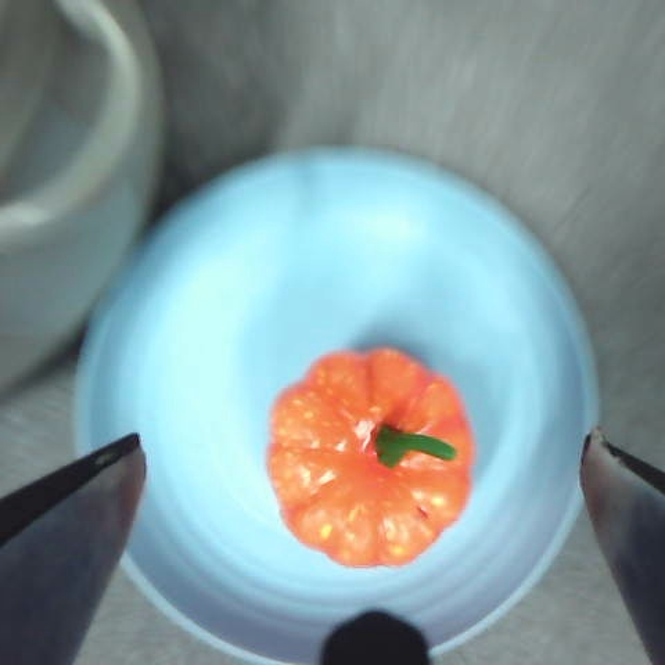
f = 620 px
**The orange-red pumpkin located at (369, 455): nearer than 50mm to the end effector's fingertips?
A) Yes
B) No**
B

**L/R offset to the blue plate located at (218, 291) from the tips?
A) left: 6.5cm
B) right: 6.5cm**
A

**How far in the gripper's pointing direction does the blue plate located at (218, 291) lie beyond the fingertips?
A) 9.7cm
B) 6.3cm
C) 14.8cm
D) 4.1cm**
C

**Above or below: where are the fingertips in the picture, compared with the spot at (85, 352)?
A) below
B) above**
A

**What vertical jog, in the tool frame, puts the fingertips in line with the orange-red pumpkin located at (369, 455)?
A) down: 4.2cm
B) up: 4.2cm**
A

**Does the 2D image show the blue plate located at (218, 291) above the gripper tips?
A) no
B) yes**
B

